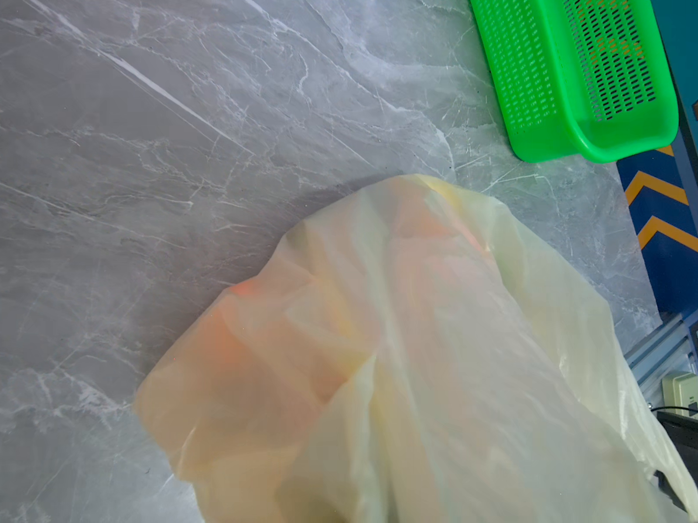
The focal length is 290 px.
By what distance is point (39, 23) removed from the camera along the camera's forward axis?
8.92 inches

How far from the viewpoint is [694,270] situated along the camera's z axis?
50.4 centimetres

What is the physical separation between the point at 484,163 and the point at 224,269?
1.120 ft

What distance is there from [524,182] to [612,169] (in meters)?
0.23

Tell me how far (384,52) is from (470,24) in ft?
0.53

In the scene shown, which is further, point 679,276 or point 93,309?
point 679,276

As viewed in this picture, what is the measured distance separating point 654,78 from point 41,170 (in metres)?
0.72

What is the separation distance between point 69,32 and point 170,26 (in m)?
0.07

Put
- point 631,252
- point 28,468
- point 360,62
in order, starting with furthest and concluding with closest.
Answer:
1. point 631,252
2. point 360,62
3. point 28,468

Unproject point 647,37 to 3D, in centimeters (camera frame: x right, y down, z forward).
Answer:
(42.9, -30.0, 40.6)

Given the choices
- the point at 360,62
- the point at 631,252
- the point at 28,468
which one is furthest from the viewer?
the point at 631,252

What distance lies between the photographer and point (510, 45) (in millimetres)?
355

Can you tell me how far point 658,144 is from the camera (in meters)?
0.37

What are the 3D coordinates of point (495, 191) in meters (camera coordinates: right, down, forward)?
(0.197, -0.088, 0.388)

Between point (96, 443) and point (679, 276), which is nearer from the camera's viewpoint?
point (96, 443)

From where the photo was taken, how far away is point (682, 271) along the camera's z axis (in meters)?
0.52

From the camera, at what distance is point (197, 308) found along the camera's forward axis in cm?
24.8

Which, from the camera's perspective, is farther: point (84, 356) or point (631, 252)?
point (631, 252)

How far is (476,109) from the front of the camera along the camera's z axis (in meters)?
0.39

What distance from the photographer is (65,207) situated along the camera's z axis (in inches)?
8.75

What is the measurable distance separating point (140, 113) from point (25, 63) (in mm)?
76

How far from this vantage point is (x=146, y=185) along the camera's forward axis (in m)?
0.24

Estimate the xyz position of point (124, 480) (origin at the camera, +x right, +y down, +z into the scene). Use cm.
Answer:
(-16.4, 14.9, 22.0)
